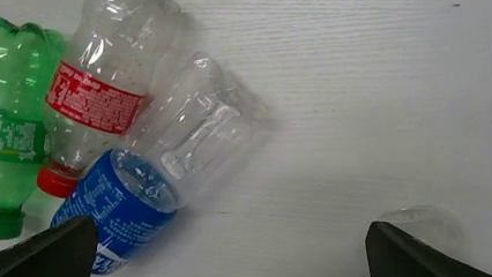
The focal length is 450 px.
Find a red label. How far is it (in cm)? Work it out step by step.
Location: (91, 103)
Edges: (52, 84), (133, 118)
Span in pixels = √((133 - 52)² + (118 - 84)²) = 88 px
Real span ≈ 5.6 cm
Distance = focal length × real span / span in pixels = 450 × 5.6 / 88 = 28.6 cm
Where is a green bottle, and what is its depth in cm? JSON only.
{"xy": [14, 58], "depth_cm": 31.6}
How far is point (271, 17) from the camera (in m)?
0.314
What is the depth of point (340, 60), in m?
0.306
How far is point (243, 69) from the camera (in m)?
0.323
